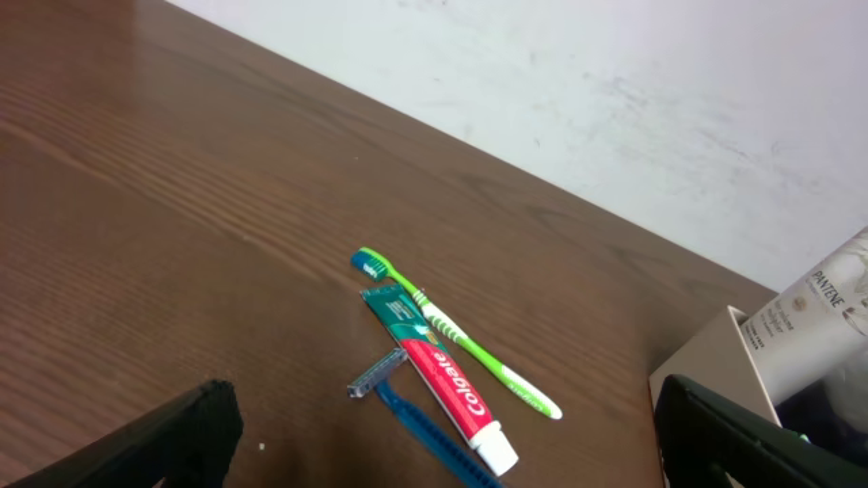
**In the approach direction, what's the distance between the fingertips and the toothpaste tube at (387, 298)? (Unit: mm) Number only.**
189

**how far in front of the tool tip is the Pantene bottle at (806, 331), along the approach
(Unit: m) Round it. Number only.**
0.13

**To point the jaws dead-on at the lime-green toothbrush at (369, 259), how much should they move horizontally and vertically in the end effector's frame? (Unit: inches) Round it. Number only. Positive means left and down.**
2, 3

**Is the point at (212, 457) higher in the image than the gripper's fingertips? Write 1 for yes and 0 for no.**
0

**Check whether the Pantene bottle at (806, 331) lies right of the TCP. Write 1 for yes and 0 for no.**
1

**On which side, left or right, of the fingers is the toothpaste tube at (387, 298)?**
left

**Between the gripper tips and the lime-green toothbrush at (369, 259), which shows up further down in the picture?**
the gripper tips

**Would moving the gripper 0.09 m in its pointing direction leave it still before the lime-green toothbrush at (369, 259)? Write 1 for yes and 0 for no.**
1

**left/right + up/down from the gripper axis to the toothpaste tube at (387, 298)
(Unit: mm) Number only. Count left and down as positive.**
35, 97

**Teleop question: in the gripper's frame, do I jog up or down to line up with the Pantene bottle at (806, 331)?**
down

